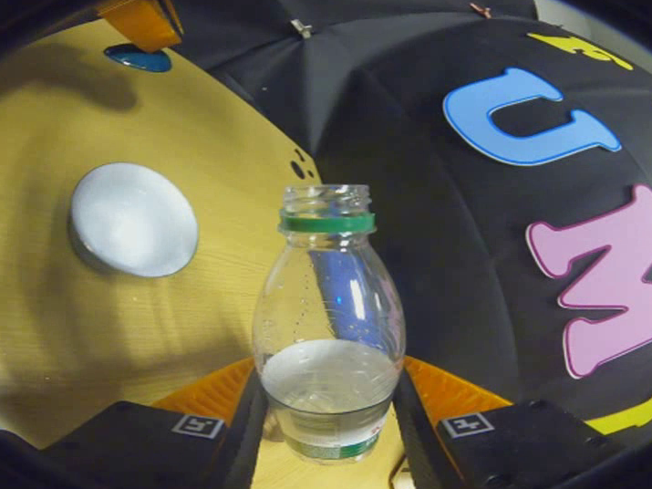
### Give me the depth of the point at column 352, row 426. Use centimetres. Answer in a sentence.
In camera coordinates, the point at column 352, row 426 has a depth of 9.8 cm.

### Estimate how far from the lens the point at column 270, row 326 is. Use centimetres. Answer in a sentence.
Seen from the camera, the point at column 270, row 326 lies at a depth of 10.1 cm.

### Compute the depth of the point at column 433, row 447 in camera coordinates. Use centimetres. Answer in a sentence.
The range from the camera to the point at column 433, row 447 is 6.4 cm.

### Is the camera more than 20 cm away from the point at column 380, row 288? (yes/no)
no

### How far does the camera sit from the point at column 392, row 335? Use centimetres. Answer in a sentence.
The estimated depth of the point at column 392, row 335 from the camera is 10.3 cm.

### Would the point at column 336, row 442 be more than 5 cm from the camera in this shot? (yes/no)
yes

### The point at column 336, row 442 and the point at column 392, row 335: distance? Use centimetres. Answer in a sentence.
The point at column 336, row 442 and the point at column 392, row 335 are 6.0 cm apart.

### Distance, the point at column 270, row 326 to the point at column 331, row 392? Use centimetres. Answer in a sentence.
The segment joining the point at column 270, row 326 and the point at column 331, row 392 has a length of 3.5 cm.

